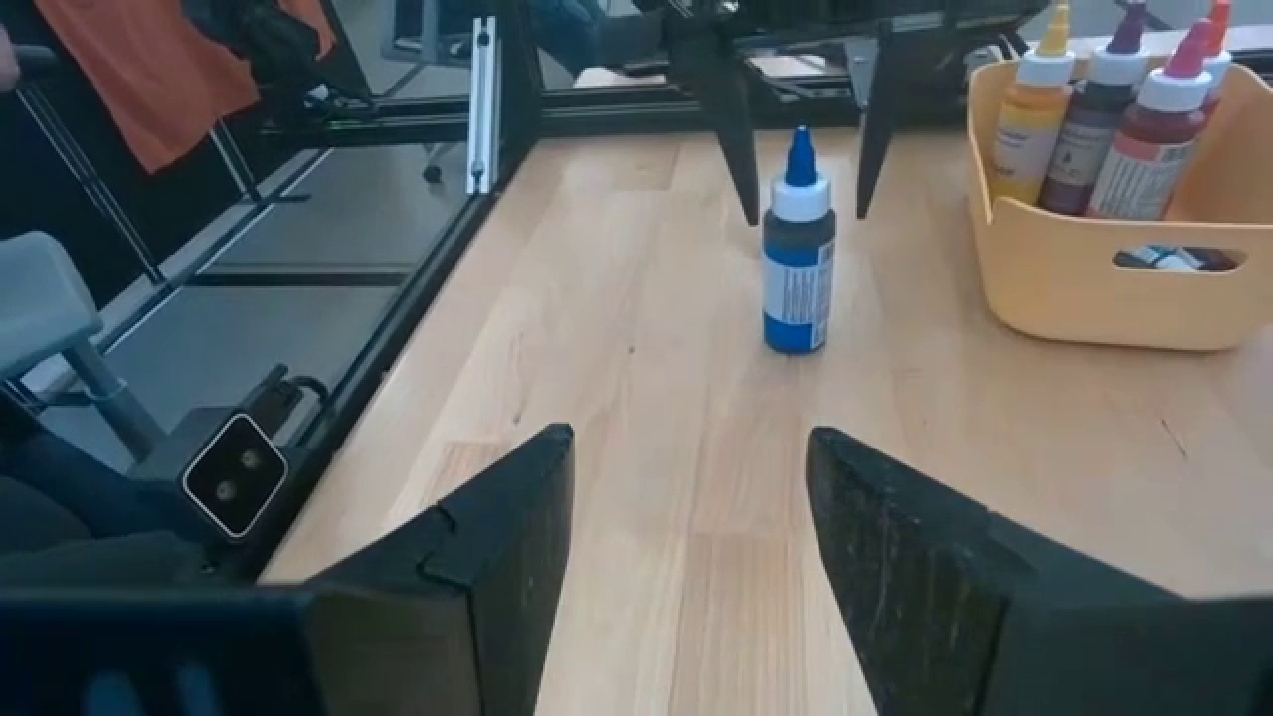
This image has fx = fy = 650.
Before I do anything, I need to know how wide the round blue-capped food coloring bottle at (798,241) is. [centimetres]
3.4 centimetres
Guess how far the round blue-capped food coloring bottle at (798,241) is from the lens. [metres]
It's about 0.304 metres away.
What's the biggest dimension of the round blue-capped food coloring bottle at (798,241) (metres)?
Around 0.113 metres, longest side.
